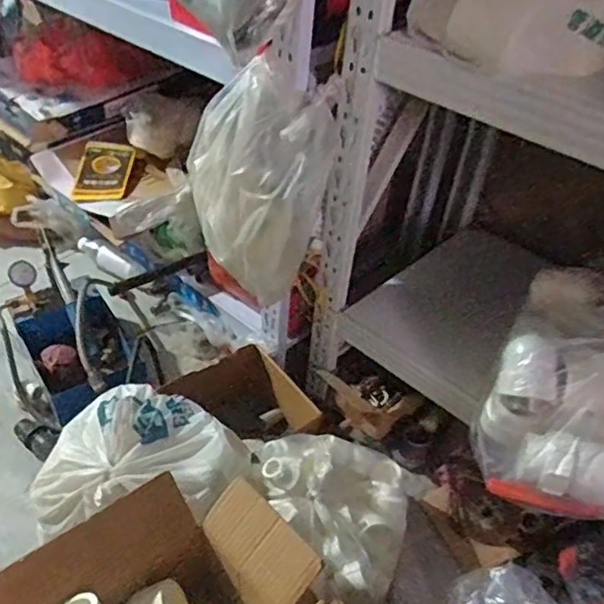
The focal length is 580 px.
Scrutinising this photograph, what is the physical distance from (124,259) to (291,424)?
0.60 m

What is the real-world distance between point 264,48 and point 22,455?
0.80 metres

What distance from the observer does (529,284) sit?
918 millimetres

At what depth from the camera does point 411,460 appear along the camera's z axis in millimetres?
1102

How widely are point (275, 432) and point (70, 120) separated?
0.89m

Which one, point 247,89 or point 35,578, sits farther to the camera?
point 247,89

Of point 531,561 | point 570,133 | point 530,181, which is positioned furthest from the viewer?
point 530,181

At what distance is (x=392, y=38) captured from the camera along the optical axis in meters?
0.72

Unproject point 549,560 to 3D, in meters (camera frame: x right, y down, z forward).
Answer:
(0.408, 0.433, 0.961)

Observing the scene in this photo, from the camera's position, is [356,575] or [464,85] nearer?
[464,85]

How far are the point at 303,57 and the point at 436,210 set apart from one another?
624 millimetres

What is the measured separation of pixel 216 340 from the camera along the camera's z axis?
1.22 meters

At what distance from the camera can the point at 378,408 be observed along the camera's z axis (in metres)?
1.08

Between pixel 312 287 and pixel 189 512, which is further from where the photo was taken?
pixel 312 287

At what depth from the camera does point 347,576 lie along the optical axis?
30.33 inches

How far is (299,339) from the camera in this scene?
3.620ft

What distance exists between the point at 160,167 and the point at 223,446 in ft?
2.72

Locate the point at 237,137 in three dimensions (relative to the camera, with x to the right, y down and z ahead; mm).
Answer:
(-89, -212, 799)

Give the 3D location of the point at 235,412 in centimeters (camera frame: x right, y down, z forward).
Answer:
(-13.3, 22.1, 112.9)

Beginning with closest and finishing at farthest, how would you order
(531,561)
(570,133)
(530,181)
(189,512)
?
(570,133)
(189,512)
(531,561)
(530,181)

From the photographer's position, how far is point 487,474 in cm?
84.9

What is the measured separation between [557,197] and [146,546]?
2.949 ft

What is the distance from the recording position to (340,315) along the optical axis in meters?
1.04
